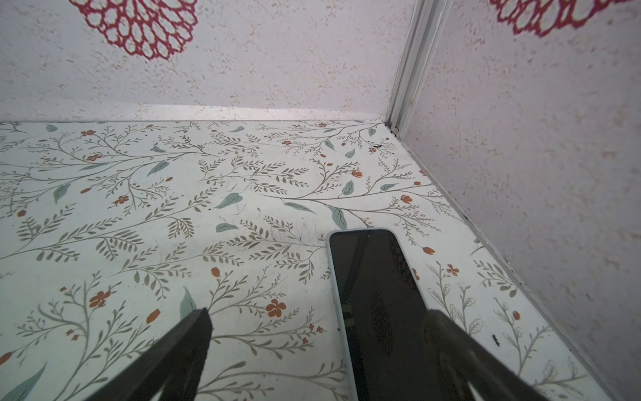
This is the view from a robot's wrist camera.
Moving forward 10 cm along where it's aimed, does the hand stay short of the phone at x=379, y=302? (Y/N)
N
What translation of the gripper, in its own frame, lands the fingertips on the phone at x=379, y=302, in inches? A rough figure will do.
2 right / 3 down / 3 forward
